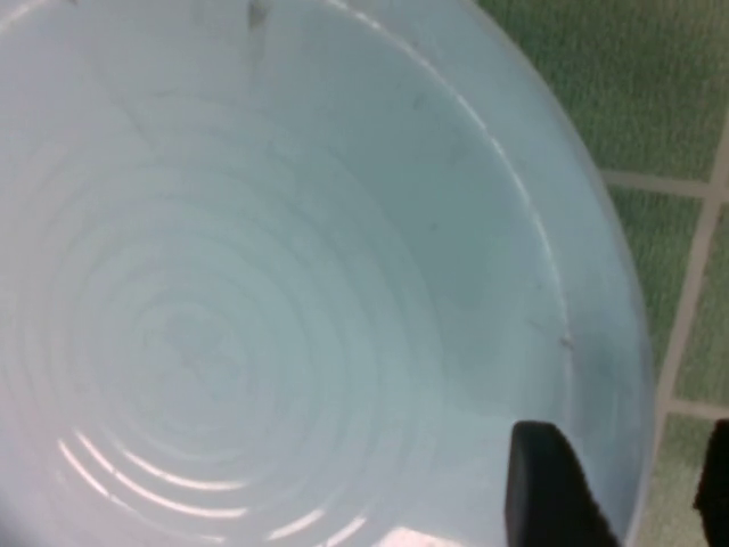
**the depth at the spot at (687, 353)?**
about 5.9 in

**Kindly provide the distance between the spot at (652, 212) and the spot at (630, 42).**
about 1.4 in

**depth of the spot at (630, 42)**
about 5.5 in

